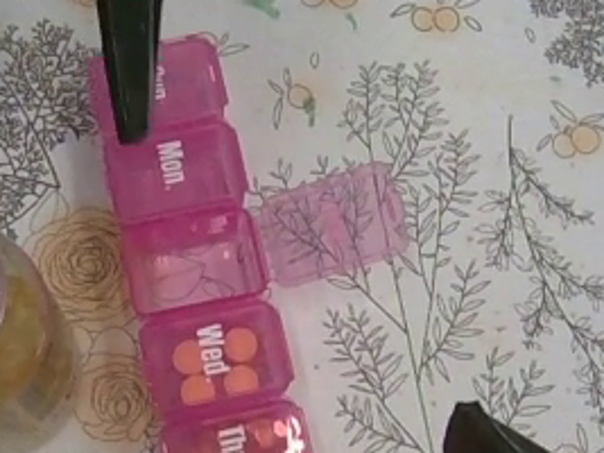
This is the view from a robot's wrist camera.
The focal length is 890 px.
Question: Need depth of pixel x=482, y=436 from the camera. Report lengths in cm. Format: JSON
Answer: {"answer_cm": 13.5}

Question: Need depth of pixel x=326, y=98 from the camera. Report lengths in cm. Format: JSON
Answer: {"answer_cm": 29.8}

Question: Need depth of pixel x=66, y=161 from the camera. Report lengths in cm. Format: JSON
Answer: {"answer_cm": 28.1}

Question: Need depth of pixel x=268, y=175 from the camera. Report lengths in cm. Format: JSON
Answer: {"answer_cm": 28.6}

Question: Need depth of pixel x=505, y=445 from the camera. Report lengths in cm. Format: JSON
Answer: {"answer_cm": 12.7}

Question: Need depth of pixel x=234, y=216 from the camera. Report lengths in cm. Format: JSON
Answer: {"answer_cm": 25.7}

